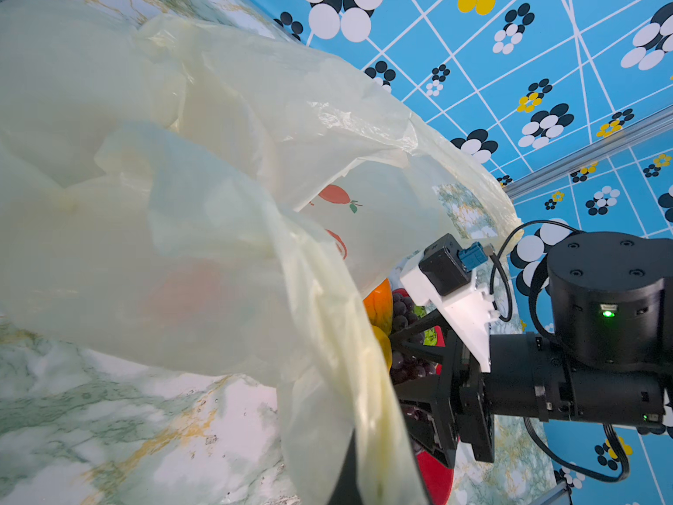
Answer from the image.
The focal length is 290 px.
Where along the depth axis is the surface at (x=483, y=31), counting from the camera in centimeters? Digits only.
49.7

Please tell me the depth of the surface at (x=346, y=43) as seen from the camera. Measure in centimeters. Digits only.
54.1

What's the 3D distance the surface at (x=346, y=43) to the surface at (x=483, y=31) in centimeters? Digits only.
25.9

